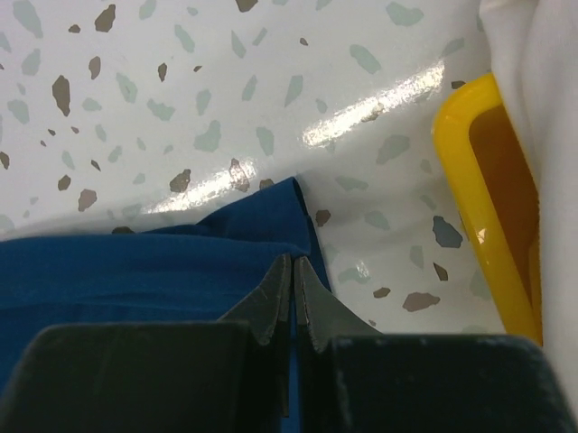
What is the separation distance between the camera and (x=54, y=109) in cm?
23.7

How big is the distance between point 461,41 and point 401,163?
0.217ft

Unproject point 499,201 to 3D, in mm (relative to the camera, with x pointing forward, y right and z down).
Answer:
(182, 105, -11)

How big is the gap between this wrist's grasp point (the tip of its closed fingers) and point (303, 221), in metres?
0.061

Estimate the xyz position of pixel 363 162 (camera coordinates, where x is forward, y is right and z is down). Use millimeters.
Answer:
(200, 38, -33)

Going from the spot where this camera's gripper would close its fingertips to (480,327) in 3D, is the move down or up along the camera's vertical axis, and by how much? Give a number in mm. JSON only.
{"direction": "down", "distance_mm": 43}

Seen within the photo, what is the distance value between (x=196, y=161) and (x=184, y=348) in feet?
0.668

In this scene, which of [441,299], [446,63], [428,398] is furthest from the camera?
[441,299]

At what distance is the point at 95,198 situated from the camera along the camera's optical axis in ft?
0.809

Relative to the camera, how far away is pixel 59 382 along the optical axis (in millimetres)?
30

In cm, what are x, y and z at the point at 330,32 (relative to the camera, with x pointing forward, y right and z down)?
(18.8, 1.8, -10.1)

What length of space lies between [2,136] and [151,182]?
0.123 m

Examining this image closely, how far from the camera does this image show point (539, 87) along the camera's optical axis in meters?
0.107

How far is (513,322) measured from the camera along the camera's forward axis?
0.457 feet

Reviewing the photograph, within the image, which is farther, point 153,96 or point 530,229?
point 153,96

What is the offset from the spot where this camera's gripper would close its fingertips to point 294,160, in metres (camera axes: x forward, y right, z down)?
(0.059, 0.001, -0.054)

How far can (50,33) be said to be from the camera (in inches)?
8.86

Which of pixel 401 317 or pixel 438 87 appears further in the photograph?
pixel 401 317

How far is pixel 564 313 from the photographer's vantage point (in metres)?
0.097

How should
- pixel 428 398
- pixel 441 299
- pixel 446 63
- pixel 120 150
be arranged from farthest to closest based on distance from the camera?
pixel 120 150 > pixel 441 299 > pixel 446 63 > pixel 428 398

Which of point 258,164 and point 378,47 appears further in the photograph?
point 258,164

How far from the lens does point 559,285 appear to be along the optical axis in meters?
0.097

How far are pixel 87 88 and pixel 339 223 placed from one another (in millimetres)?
184

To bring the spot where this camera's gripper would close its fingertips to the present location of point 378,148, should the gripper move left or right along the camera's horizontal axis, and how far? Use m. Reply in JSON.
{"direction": "right", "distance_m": 0.047}

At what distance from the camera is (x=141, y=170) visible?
0.764ft

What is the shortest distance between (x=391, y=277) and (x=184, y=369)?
193mm

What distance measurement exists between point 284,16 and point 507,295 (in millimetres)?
175
